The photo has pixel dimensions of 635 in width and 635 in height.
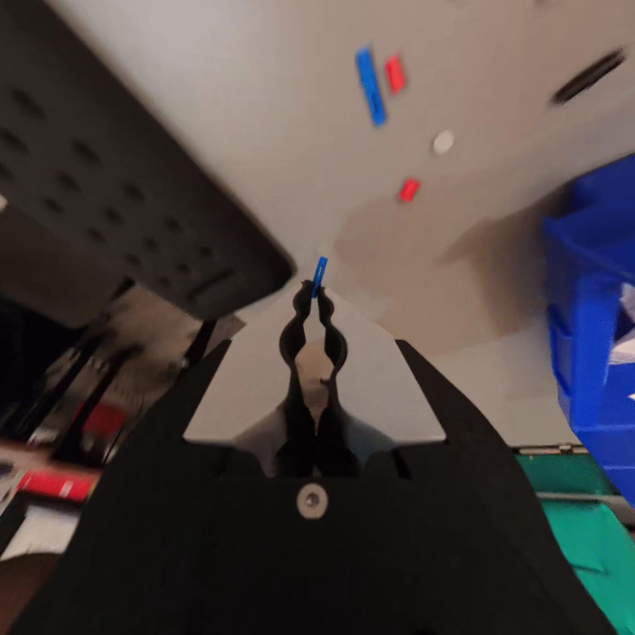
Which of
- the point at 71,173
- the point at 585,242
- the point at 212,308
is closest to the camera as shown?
the point at 585,242

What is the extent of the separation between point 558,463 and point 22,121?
68.8 cm

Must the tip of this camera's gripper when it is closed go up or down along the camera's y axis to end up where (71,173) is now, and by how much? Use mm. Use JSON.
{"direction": "up", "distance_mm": 53}

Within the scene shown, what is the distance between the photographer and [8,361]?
0.415m

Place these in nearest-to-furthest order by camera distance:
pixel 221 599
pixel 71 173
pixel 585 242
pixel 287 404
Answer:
pixel 221 599
pixel 287 404
pixel 585 242
pixel 71 173

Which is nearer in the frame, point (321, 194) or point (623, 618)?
point (321, 194)

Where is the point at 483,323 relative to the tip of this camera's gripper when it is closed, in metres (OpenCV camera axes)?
(0.128, 0.020, 0.052)

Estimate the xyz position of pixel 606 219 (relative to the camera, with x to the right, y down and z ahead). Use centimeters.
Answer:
(10.7, -3.6, 9.8)

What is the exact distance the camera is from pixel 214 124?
122mm

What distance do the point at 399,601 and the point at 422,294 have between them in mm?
172

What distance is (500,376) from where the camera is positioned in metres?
0.260

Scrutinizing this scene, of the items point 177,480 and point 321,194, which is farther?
point 321,194

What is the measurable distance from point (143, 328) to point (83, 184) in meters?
1.782

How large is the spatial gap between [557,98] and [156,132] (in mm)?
165

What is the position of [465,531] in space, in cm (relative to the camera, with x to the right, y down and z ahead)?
(2.5, 3.7, 4.6)

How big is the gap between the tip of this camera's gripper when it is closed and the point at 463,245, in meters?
0.090

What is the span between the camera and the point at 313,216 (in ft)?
0.496

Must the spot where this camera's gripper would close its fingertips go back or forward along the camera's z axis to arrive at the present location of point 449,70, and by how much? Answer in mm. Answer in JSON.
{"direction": "back", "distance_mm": 53}

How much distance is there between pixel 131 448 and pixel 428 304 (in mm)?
187

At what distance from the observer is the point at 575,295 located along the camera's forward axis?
0.364 feet

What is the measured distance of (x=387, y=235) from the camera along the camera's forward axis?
15.5cm

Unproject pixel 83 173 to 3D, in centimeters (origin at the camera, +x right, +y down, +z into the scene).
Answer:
(-11.0, -6.8, 12.5)

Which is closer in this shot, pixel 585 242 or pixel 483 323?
pixel 585 242

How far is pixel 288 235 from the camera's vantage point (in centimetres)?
16.3

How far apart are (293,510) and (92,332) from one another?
2.223 meters

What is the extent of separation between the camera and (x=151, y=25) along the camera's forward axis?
0.099m

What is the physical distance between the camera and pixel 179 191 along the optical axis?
0.130 m
